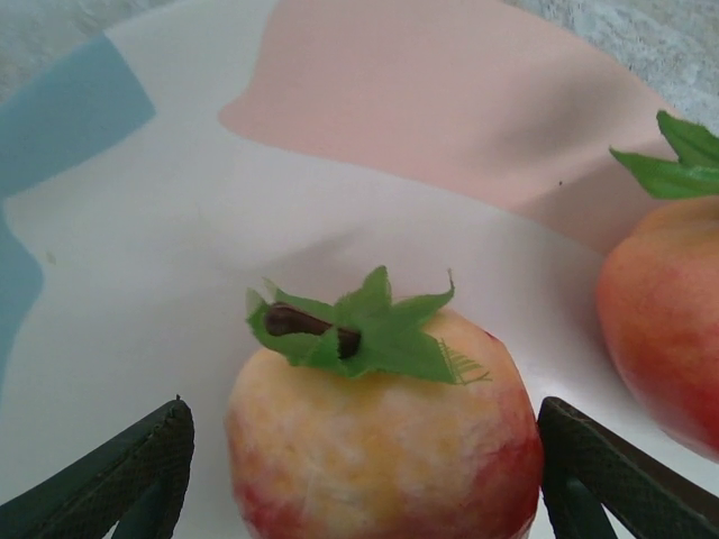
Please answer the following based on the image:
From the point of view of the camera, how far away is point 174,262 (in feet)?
0.369

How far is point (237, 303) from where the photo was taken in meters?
0.114

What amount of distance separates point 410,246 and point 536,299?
1.47 inches

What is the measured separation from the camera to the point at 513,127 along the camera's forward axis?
0.118 m

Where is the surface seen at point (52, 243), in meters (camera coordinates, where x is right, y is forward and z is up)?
(-0.077, 0.110, 0.007)

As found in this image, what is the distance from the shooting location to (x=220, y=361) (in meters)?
0.113

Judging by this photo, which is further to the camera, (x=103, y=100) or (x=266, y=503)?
(x=103, y=100)

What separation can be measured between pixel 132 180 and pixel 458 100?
0.087 meters

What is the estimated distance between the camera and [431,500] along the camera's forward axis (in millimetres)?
73

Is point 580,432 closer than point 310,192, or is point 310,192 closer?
point 580,432

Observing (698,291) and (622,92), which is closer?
(698,291)

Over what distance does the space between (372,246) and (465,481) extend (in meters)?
0.061

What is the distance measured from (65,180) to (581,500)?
136 mm

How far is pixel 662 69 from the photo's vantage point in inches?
4.98

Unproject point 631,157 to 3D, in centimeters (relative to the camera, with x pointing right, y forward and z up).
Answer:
(5.8, 9.2, 2.4)

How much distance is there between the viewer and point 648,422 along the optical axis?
12.1 cm

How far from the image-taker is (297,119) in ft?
0.374
